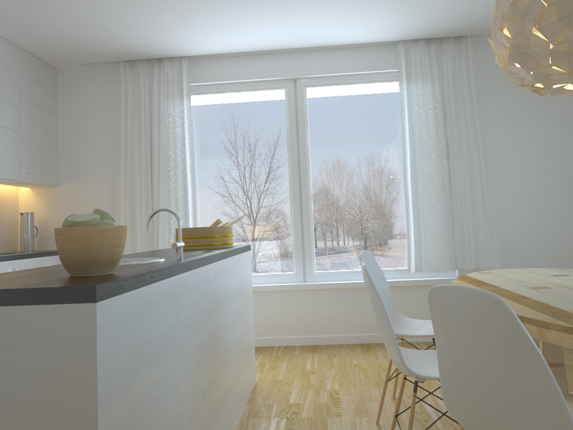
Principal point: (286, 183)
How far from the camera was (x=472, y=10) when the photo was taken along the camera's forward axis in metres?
3.93

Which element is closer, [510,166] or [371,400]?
[371,400]

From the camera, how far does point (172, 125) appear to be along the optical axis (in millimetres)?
4629

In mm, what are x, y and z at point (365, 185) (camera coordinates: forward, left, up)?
(4613, -738, -12)

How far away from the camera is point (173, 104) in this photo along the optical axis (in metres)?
4.65

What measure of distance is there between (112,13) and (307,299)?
2860mm

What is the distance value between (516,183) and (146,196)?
3.36 m

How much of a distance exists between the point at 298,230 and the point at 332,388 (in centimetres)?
165

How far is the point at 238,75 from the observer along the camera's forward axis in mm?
4701

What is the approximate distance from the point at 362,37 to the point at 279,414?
312 cm

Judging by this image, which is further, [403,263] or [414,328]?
[403,263]

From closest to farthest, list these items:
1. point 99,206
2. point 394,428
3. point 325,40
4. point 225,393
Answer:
point 394,428, point 225,393, point 325,40, point 99,206

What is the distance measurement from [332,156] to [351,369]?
6.28 ft

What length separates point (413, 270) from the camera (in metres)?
4.34

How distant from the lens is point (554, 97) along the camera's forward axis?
446 centimetres

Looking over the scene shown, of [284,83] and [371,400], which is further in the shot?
[284,83]

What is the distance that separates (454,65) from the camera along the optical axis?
449cm

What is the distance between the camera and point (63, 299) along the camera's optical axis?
3.77 feet

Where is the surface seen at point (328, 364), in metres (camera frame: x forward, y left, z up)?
(3.79, -0.32, -1.38)

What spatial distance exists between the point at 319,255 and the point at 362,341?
2.78 ft

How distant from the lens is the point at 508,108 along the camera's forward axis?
14.7ft

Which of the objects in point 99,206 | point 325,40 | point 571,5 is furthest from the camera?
point 99,206

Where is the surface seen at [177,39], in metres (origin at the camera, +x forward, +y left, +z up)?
(4.24, 0.93, 1.24)
